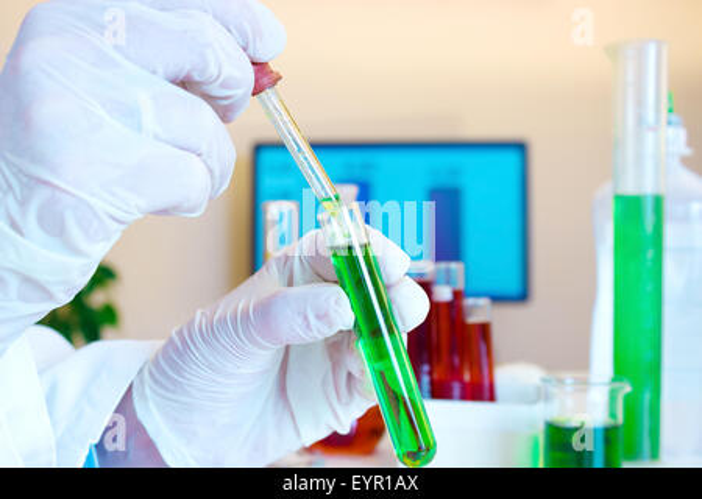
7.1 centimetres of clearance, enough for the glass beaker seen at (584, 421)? Yes
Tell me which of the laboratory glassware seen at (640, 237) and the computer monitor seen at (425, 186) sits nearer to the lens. The laboratory glassware, I think.
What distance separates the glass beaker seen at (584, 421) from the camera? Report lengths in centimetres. The depth is 67.1 centimetres.
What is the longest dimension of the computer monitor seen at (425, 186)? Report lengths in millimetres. 427 millimetres or so.
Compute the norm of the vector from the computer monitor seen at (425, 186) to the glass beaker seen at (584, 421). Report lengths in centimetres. About 129.4 centimetres, straight-line.
